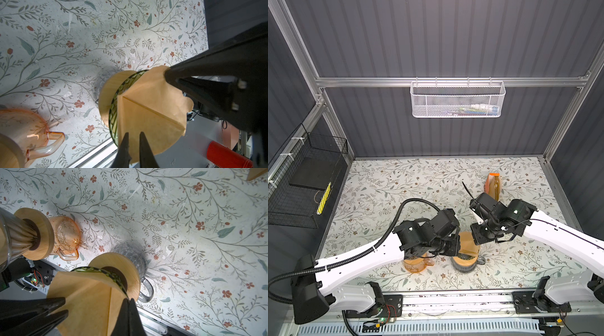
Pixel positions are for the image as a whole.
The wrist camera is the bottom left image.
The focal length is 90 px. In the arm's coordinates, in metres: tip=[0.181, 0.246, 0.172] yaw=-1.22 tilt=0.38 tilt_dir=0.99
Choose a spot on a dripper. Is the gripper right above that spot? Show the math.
Dripper: at (114, 261)
Where the gripper would land: (136, 278)
Gap right in the picture ≈ -0.035 m
Gap up in the picture ≈ 0.024 m
Picture right, in the arm's axes = (cos(yaw), sin(yaw)) = (cos(-1.22), sin(-1.22)) = (0.344, -0.939)
Picture up, in the arm's axes = (-sin(yaw), cos(yaw)) = (0.939, 0.344)
Move = gap right × picture right + gap up × picture up = -0.035 × (0.344, -0.939) + 0.024 × (0.939, 0.344) = (0.010, 0.041) m
New position = tip + move = (0.181, 0.246) + (0.010, 0.041) = (0.191, 0.287) m
Distance to move = √(0.010² + 0.041²) = 0.042 m
Lined up (within 0.02 m)? 0.042 ≥ 0.02, so no
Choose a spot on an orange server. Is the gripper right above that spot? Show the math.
Orange server: at (68, 233)
Where the gripper would land: (136, 278)
Gap right in the picture ≈ -0.223 m
Gap up in the picture ≈ 0.065 m
Picture right, in the arm's axes = (cos(yaw), sin(yaw)) = (cos(-1.22), sin(-1.22)) = (0.344, -0.939)
Picture up, in the arm's axes = (-sin(yaw), cos(yaw)) = (0.939, 0.344)
Move = gap right × picture right + gap up × picture up = -0.223 × (0.344, -0.939) + 0.065 × (0.939, 0.344) = (-0.016, 0.232) m
New position = tip + move = (0.181, 0.246) + (-0.016, 0.232) = (0.165, 0.478) m
Distance to move = √((-0.016)² + 0.232²) = 0.233 m
Lined up (within 0.02 m)? 0.233 ≥ 0.02, so no
